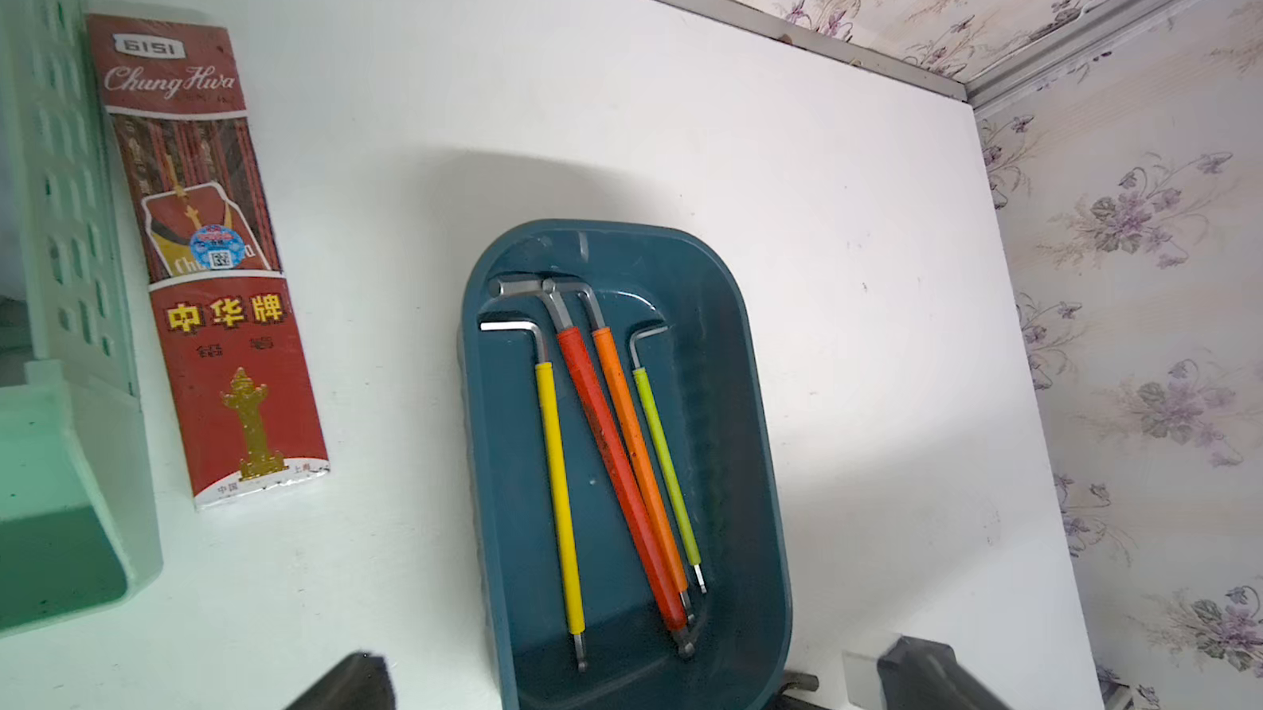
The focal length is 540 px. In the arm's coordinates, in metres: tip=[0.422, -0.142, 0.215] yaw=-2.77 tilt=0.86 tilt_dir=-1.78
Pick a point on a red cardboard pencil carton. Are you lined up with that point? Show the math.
Red cardboard pencil carton: pixel (213, 274)
Where the gripper would land if lowered straight down: (424, 560)
Gap right in the picture ≈ -0.097 m
Gap up in the picture ≈ 0.115 m
Picture right, in the arm's axes = (cos(yaw), sin(yaw)) = (cos(-2.77), sin(-2.77)) = (-0.932, -0.363)
Picture up, in the arm's axes = (-sin(yaw), cos(yaw)) = (0.363, -0.932)
Move = gap right · picture right + gap up · picture up = -0.097 · (-0.932, -0.363) + 0.115 · (0.363, -0.932) = (0.132, -0.072) m
New position = tip + move = (0.422, -0.142) + (0.132, -0.072) = (0.554, -0.214) m
Length of the move = √(0.132² + (-0.072)²) = 0.150 m
Lined up (within 0.02 m)? 0.150 ≥ 0.02, so no
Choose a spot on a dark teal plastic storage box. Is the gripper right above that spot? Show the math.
Dark teal plastic storage box: pixel (735, 428)
Where the gripper would land if lowered straight down: (424, 560)
Gap right in the picture ≈ 0.165 m
Gap up in the picture ≈ 0.066 m
Picture right, in the arm's axes = (cos(yaw), sin(yaw)) = (cos(-2.77), sin(-2.77)) = (-0.932, -0.363)
Picture up, in the arm's axes = (-sin(yaw), cos(yaw)) = (0.363, -0.932)
Move = gap right · picture right + gap up · picture up = 0.165 · (-0.932, -0.363) + 0.066 · (0.363, -0.932) = (-0.130, -0.121) m
New position = tip + move = (0.422, -0.142) + (-0.130, -0.121) = (0.292, -0.263) m
Length of the move = √((-0.130)² + (-0.121)²) = 0.178 m
Lined up (within 0.02 m)? 0.178 ≥ 0.02, so no
